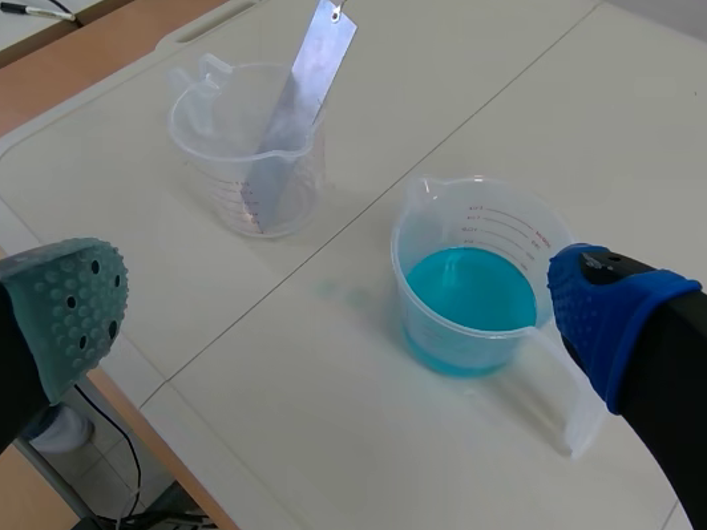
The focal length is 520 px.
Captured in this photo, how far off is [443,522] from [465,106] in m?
0.309

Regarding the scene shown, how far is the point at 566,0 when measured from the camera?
0.493m

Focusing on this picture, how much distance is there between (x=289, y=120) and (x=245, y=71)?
0.046 meters

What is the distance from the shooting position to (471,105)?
0.423m

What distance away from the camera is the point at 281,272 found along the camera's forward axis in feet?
1.148

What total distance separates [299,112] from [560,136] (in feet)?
0.699

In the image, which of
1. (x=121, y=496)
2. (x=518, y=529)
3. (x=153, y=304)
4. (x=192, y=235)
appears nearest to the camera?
(x=518, y=529)

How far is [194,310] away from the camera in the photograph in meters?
0.340

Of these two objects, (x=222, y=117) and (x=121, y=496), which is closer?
(x=222, y=117)

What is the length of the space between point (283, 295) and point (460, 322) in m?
0.114

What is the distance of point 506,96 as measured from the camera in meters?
0.426

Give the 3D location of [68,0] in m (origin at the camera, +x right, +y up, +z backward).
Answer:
(-0.489, 0.455, -0.901)

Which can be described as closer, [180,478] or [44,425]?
[180,478]

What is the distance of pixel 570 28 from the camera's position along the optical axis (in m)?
0.470

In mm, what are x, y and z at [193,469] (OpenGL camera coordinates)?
(-86, -110, -288)

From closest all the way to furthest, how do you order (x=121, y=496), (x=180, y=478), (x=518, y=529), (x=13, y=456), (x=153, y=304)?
(x=518, y=529) → (x=180, y=478) → (x=153, y=304) → (x=13, y=456) → (x=121, y=496)

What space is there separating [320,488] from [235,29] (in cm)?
41.1

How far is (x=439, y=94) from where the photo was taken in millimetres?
432

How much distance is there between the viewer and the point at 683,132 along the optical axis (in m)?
0.395

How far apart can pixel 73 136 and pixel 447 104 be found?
303 mm

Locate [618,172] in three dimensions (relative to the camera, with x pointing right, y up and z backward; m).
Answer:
(0.200, 0.070, -0.378)

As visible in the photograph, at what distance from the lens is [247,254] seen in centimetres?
36.0

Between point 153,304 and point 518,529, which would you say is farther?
point 153,304
